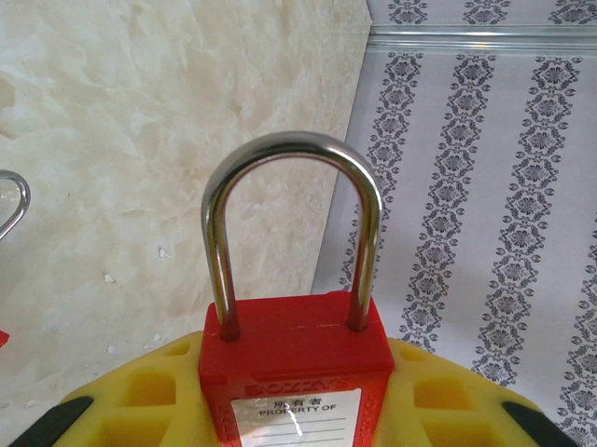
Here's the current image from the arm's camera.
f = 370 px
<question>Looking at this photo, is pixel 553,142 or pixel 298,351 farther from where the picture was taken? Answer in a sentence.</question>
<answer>Pixel 553,142 is the more distant one.</answer>
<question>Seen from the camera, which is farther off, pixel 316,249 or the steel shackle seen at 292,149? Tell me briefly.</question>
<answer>Probably pixel 316,249.</answer>
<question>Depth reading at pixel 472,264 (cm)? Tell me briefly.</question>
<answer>66.5 centimetres or so.</answer>
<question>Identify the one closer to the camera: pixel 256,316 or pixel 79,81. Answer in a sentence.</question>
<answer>Pixel 256,316 is in front.</answer>
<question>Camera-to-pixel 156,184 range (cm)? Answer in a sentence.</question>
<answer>That's 26.8 centimetres.</answer>
